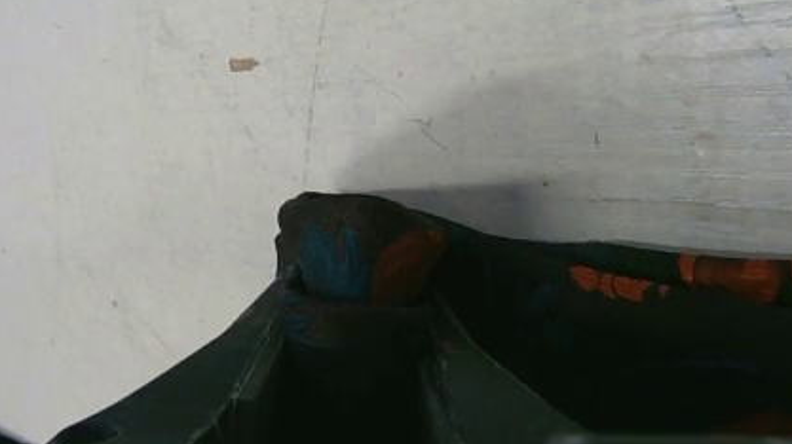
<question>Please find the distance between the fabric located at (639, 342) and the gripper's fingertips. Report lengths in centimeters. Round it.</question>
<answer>6 cm.</answer>
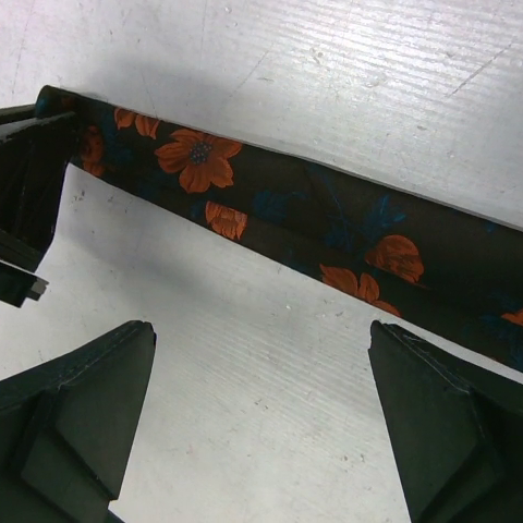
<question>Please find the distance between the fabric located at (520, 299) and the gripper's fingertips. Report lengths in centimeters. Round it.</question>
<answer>9 cm.</answer>
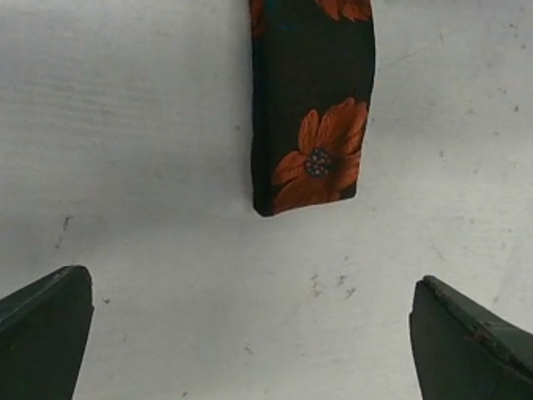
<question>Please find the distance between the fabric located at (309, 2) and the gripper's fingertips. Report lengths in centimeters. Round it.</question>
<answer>8 cm.</answer>
